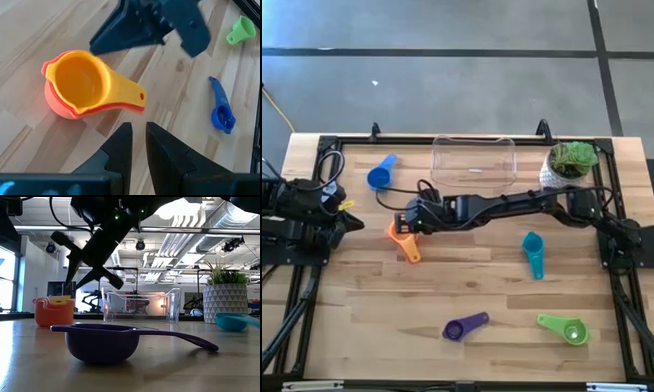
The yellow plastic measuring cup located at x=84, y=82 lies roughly 0.183 metres from the fingertips.
